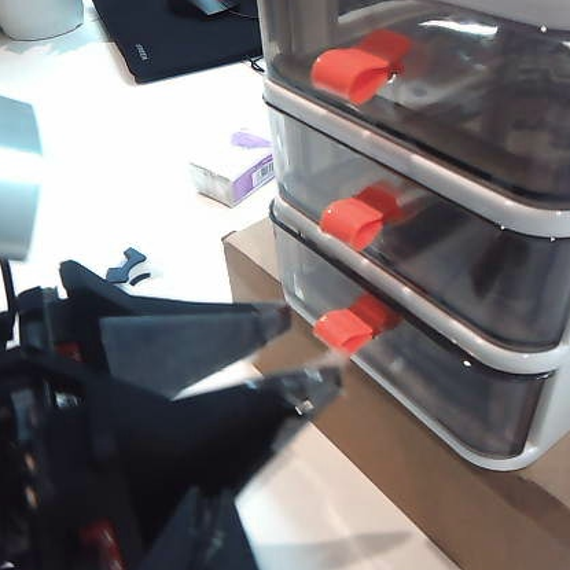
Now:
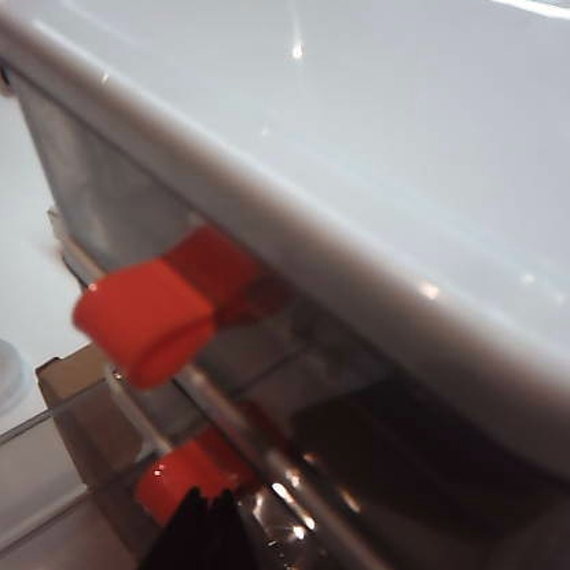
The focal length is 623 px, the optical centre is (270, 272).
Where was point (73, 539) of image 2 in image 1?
hidden
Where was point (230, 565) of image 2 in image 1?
on the gripper
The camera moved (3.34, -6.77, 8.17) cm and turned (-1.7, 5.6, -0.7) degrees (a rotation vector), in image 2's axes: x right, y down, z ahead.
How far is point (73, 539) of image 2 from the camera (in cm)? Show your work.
In image 1: hidden, so can't triangulate
Depth ≈ 28.8 cm
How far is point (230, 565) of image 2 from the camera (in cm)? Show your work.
In image 1: it moves with the camera, so can't triangulate
Depth ≈ 8.0 cm
